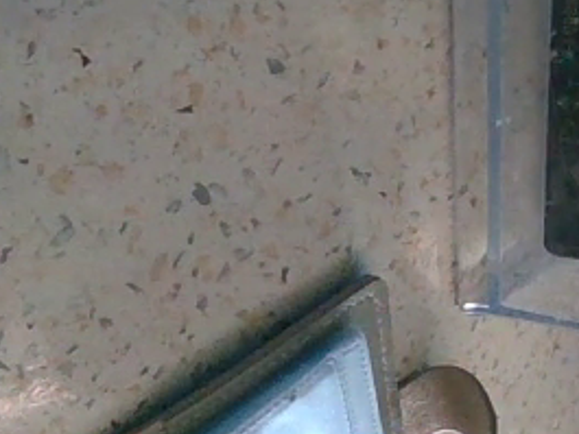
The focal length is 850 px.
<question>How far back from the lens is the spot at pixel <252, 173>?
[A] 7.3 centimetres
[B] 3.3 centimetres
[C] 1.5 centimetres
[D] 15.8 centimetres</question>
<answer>D</answer>
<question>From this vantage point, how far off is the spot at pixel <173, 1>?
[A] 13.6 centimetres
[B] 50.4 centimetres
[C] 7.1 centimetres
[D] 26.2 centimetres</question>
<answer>A</answer>
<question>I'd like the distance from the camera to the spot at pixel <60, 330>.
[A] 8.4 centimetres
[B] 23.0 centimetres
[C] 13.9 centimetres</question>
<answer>C</answer>
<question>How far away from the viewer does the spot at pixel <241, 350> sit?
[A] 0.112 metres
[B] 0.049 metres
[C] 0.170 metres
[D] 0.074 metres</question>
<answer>C</answer>
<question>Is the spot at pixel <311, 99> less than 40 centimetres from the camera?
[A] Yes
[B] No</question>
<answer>A</answer>
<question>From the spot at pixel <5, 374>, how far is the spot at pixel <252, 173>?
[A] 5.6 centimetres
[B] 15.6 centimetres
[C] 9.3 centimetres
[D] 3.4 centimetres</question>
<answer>A</answer>
